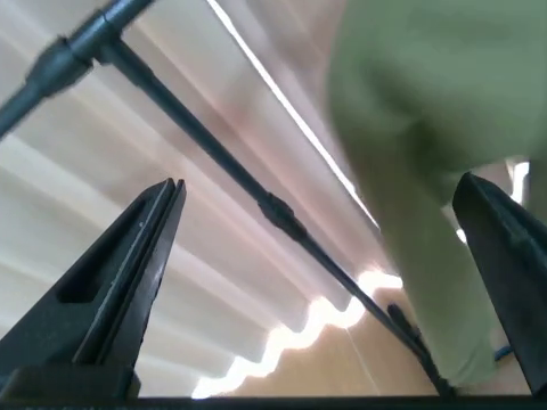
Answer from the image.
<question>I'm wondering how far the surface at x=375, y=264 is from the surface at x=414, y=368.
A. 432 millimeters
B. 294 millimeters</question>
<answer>B</answer>
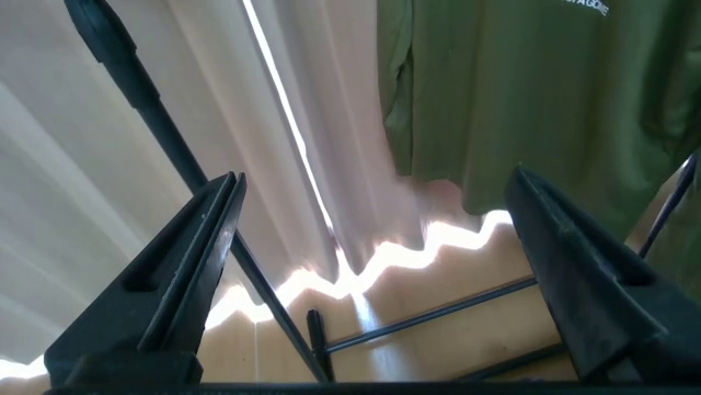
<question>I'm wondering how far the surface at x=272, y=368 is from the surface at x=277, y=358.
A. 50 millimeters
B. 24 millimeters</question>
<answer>B</answer>
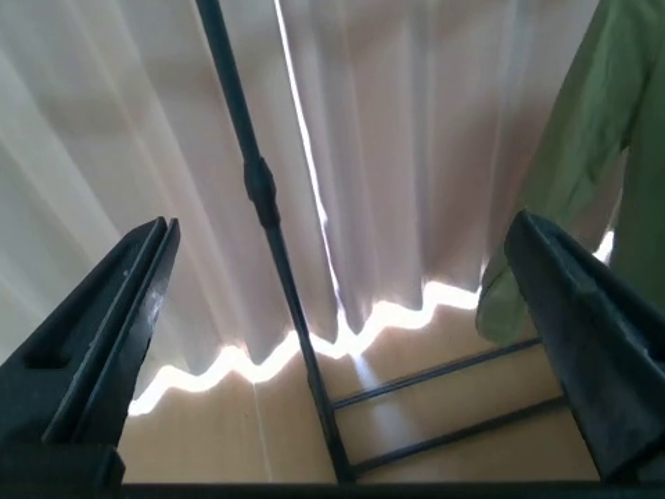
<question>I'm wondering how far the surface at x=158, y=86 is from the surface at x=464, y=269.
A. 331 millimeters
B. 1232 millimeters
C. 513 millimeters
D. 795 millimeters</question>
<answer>D</answer>
